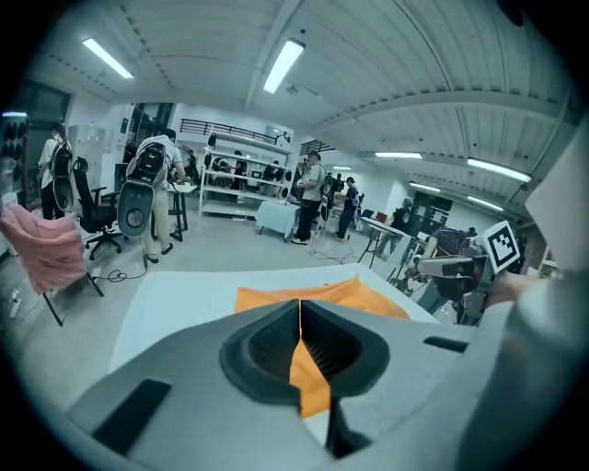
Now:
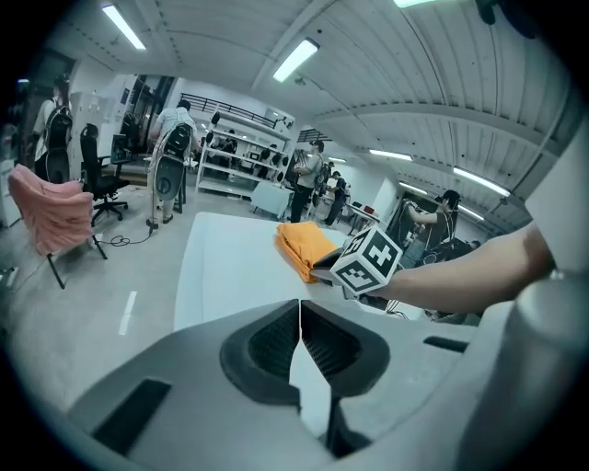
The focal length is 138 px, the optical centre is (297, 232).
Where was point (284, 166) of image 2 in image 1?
[288, 181]
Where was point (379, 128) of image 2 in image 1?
[382, 128]
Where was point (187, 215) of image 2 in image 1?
[188, 243]
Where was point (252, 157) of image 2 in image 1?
[254, 176]
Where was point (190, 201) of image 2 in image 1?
[192, 226]
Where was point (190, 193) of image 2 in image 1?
[194, 218]
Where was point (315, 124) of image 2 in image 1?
[315, 134]
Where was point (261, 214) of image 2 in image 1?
[269, 234]
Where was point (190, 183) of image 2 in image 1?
[194, 207]
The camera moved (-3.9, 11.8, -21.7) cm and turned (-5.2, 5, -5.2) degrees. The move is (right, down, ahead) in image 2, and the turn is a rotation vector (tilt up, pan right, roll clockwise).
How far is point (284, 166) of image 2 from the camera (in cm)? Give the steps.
In image 1: (288, 181)
Lens distortion: small
Corrected for the turn = (288, 181) rotated by (5.2, -5, 5.2) degrees = (281, 165)
Shift in x = 281 − 284 = -3 px, too small to triangulate
Depth by eye ≈ 336.7 cm
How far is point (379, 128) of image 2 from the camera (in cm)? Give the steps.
In image 1: (382, 128)
Lens distortion: too large to triangulate
Depth by eye ≈ 254.0 cm
